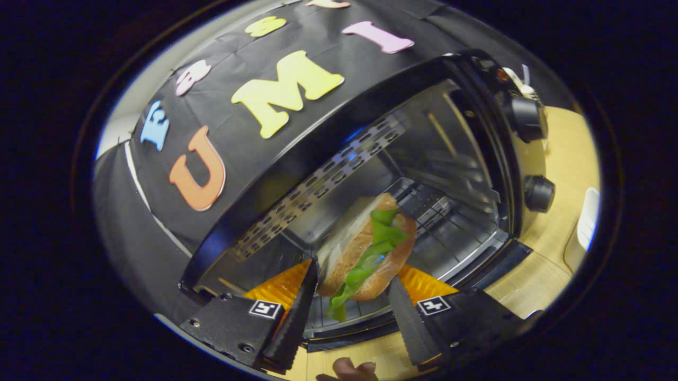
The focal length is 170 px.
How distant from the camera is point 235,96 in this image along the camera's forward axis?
1.429 feet

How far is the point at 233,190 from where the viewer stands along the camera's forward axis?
1.629 ft

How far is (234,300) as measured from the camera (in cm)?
5.4

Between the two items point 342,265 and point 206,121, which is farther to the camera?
point 206,121

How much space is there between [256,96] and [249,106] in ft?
0.165

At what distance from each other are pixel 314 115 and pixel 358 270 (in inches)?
20.42

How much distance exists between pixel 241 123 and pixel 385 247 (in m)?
0.609

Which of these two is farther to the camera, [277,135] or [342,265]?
[277,135]

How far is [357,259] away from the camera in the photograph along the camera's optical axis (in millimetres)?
90

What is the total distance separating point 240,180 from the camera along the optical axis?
0.493m

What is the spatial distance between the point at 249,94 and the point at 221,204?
459mm

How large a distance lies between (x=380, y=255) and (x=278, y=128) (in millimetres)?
530

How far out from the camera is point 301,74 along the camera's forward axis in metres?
0.434

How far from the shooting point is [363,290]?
0.085 meters

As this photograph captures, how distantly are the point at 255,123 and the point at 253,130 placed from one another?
0.094 feet

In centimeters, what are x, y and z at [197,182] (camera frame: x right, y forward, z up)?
(-54.8, 47.2, 5.0)

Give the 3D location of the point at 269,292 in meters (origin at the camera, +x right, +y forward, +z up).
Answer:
(-0.042, 0.077, -0.064)

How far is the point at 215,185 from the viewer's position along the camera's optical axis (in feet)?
1.620

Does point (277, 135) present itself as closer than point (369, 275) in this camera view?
No

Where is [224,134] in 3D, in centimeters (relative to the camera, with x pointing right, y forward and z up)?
(-41.7, 46.4, 24.0)

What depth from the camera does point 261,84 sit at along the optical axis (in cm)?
43.4
